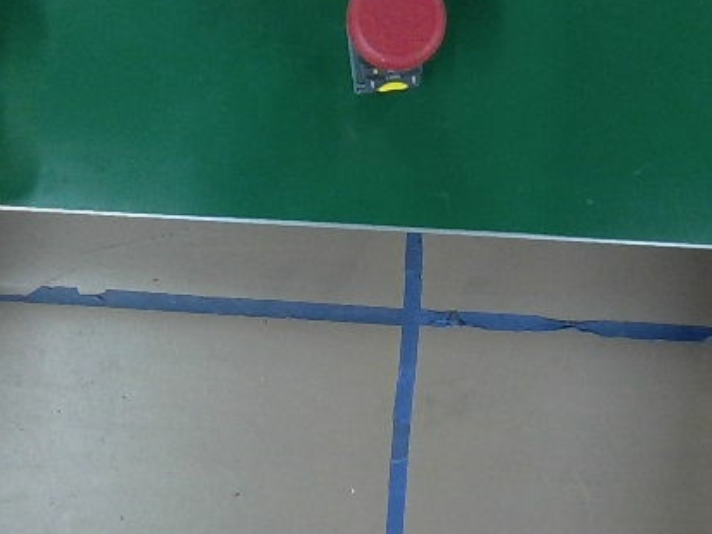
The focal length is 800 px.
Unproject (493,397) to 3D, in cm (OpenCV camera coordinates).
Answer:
(8.0, 7.6, 46.8)

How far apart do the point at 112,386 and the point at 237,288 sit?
91 mm

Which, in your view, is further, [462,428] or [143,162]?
[462,428]

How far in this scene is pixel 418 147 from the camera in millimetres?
387

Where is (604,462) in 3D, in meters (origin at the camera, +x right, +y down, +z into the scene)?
(0.146, 0.116, 0.473)

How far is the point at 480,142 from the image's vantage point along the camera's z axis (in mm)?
389

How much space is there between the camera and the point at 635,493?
18.70 inches

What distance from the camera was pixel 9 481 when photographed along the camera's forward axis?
0.452 meters

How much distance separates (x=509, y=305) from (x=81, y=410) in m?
0.254

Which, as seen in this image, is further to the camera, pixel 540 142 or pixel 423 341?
pixel 423 341

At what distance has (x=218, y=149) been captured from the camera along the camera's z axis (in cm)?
38.2

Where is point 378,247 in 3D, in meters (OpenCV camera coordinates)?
(0.013, -0.011, 0.460)

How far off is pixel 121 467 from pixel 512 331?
0.240 meters

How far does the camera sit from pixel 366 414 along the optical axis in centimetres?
46.4

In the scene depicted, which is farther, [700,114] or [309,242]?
[309,242]

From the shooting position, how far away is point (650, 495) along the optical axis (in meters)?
0.475

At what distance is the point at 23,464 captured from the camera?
0.452m

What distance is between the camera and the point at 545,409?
47.0cm

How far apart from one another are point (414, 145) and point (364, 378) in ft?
0.477

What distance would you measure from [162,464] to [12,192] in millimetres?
178

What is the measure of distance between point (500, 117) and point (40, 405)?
0.298 m
